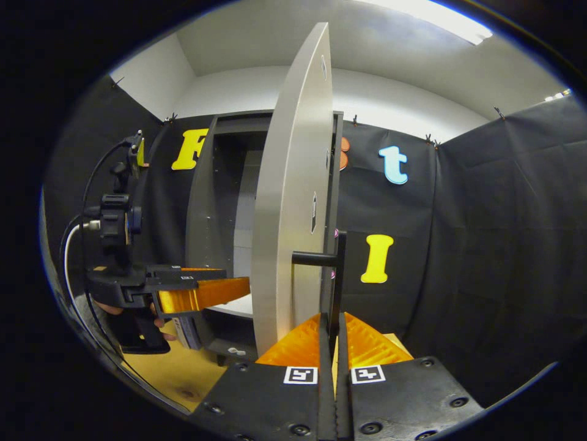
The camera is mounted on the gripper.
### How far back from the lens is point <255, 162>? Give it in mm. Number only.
763

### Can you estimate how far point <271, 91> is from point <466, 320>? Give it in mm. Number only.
2092

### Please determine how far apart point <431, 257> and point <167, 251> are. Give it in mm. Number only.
1486

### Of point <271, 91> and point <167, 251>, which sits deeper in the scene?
point <271, 91>

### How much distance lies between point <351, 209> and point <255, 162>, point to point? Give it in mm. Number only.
530

